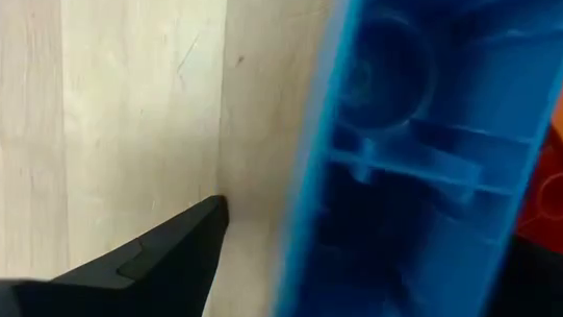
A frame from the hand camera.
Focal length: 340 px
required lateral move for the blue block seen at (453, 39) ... right
